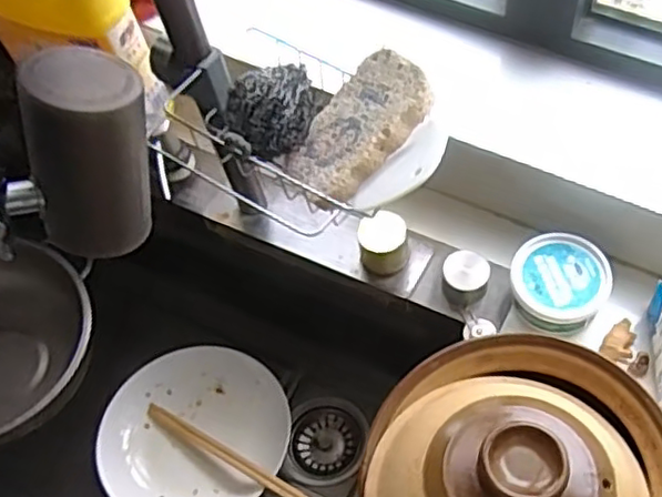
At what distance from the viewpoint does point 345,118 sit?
0.516 metres

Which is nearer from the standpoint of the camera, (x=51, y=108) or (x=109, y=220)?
(x=51, y=108)

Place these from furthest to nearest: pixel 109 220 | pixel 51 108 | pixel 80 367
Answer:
1. pixel 80 367
2. pixel 109 220
3. pixel 51 108

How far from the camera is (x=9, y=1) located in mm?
645

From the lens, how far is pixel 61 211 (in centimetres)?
44.9

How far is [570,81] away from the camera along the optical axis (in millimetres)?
659

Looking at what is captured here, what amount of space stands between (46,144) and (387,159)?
0.207m

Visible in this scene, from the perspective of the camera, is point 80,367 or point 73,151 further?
point 80,367

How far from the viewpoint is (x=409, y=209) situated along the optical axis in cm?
73.0

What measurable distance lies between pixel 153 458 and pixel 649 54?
667 millimetres

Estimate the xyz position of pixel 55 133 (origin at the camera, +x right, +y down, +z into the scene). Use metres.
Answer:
(-0.140, -0.057, 0.410)

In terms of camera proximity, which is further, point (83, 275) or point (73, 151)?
point (83, 275)

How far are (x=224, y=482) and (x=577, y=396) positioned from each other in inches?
18.21

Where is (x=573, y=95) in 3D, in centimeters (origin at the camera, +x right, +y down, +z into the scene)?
(23.6, -14.4, 65.0)

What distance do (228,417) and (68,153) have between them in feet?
1.478

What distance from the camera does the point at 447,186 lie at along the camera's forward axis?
0.725 metres

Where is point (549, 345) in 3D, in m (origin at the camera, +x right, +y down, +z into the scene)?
(0.143, 0.063, 0.425)

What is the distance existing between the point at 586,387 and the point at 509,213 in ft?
1.050

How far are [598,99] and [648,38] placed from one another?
7.7 cm

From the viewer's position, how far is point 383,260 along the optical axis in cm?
65.5

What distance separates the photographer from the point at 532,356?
428mm

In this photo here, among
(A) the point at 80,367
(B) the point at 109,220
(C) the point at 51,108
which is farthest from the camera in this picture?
(A) the point at 80,367

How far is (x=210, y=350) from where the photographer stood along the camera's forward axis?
826mm
